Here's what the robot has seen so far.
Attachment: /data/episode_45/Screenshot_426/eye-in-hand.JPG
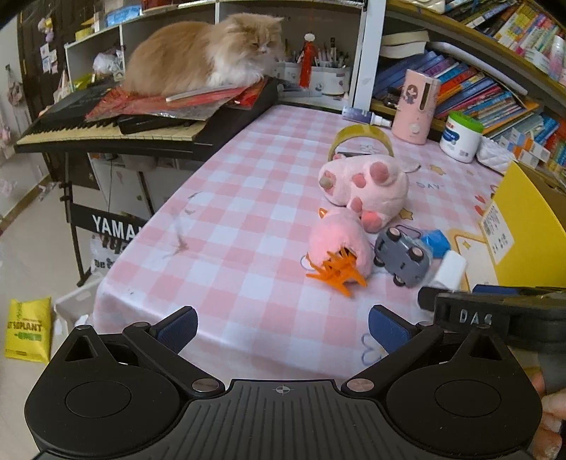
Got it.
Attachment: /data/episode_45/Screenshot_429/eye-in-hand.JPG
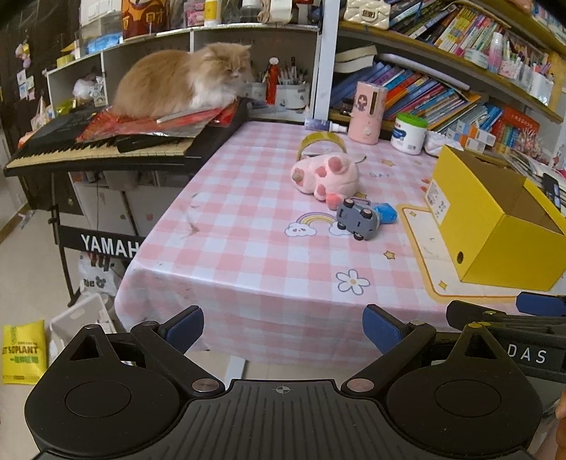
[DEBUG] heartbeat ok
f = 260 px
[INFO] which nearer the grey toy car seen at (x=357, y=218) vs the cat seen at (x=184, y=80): the grey toy car
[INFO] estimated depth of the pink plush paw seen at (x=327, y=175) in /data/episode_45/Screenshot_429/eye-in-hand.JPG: 14.8 inches
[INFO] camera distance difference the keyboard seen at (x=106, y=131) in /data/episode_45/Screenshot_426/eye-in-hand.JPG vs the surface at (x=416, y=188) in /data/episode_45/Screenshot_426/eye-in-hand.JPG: 3.3 inches
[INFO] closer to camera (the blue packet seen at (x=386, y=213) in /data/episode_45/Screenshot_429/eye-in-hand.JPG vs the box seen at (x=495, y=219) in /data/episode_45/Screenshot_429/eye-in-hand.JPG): the box
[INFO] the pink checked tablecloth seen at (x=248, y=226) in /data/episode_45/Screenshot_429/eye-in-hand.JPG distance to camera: 14.0 inches
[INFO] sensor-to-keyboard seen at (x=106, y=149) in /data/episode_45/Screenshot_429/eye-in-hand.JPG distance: 20.7 inches
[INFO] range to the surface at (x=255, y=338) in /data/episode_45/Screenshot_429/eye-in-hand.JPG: 12.9 inches
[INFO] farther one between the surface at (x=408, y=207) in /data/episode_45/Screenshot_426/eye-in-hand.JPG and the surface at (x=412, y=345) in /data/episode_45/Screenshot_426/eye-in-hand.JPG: the surface at (x=408, y=207) in /data/episode_45/Screenshot_426/eye-in-hand.JPG
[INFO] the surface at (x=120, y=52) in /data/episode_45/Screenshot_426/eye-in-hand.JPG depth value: 25.2 inches
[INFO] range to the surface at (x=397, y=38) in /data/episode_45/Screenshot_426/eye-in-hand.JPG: 17.9 inches
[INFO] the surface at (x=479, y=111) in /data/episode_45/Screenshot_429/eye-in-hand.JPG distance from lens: 25.2 inches
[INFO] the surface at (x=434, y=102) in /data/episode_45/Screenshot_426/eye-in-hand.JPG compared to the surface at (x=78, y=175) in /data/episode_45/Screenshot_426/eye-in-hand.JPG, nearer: the surface at (x=434, y=102) in /data/episode_45/Screenshot_426/eye-in-hand.JPG
